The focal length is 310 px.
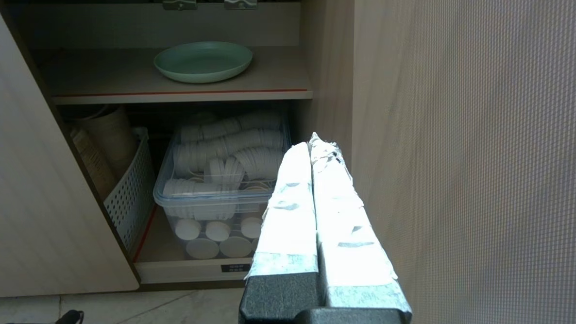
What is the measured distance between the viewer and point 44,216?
0.563 m

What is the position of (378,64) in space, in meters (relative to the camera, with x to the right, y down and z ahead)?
(0.081, -0.086, 0.278)

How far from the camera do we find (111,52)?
723 millimetres

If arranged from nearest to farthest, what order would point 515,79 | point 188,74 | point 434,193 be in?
point 515,79
point 434,193
point 188,74

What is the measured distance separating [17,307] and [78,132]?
48.3cm

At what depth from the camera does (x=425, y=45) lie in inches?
8.21

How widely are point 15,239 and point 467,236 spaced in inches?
30.17

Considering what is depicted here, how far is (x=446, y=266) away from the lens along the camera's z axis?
20.7 cm

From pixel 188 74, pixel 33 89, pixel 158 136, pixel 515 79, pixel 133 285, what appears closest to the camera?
pixel 515 79

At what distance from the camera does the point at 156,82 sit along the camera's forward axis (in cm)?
59.8

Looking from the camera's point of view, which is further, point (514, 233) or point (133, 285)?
point (133, 285)

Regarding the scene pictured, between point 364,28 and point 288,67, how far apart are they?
368 millimetres

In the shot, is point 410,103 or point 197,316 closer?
point 410,103

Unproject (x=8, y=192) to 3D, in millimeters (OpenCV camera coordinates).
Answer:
(-479, 52, 521)

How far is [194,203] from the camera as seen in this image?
25.17 inches

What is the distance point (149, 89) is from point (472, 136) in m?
0.557

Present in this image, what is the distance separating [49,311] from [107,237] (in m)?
0.331

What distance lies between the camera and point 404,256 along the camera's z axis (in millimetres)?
262

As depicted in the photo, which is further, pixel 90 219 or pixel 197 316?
pixel 197 316

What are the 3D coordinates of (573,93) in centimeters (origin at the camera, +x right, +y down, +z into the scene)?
(10.8, -2.6, 11.8)

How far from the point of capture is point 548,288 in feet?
0.440

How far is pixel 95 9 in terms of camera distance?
2.290 feet

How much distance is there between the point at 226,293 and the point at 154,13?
0.697 metres
